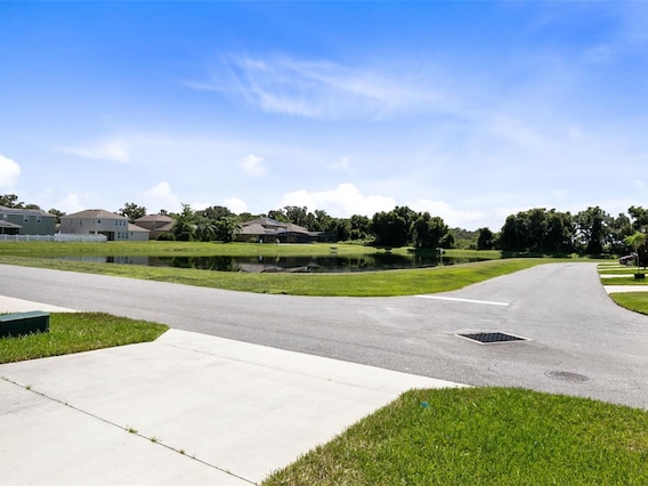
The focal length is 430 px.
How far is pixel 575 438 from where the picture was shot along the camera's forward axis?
4165 mm

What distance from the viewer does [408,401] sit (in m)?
5.11

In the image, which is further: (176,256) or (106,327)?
(176,256)

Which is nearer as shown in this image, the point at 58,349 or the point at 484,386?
the point at 484,386

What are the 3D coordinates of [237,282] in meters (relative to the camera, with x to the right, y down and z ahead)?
(-3.74, 1.72, 18.85)

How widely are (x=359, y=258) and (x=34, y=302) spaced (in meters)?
49.8

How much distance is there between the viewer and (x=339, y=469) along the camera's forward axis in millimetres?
3570

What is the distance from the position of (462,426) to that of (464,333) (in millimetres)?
5311

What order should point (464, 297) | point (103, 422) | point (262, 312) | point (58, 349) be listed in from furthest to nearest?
point (464, 297) → point (262, 312) → point (58, 349) → point (103, 422)

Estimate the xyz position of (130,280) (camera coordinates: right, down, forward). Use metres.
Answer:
(-8.45, 1.63, 18.93)

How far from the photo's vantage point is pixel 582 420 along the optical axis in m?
4.64

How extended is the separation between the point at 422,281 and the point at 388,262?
31476 mm

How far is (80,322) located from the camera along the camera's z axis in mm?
9228

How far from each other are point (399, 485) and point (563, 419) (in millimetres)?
2383

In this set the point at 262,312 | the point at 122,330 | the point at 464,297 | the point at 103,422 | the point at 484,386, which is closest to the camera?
the point at 103,422

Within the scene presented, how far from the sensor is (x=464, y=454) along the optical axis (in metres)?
3.79

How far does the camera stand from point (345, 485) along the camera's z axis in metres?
3.34

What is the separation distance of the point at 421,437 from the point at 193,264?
37.9 metres

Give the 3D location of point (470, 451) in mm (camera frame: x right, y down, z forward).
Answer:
(1307, 1858, 3872)

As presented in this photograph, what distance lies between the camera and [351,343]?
8258mm

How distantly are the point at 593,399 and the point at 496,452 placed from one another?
2419 millimetres

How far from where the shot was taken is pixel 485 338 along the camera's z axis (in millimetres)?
9023
